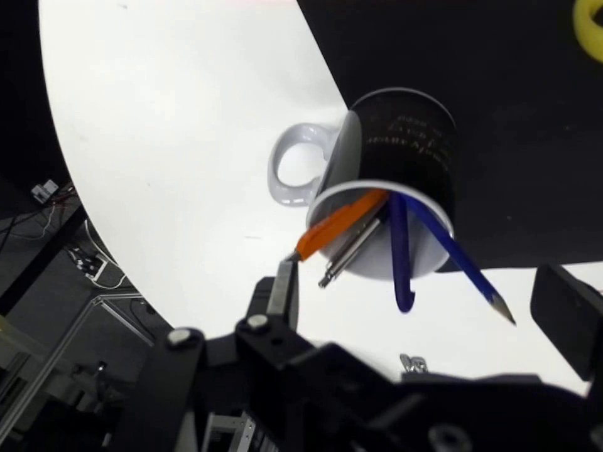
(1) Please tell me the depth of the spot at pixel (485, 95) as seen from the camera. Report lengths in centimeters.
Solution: 29.2
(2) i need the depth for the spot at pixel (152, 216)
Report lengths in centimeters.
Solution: 50.3
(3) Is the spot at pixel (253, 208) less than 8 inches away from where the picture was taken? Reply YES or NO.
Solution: NO
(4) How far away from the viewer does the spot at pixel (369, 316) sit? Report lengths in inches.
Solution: 21.0
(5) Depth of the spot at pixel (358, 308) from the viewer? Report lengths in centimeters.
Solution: 52.8
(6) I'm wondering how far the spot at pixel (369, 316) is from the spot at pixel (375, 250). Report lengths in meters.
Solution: 0.251
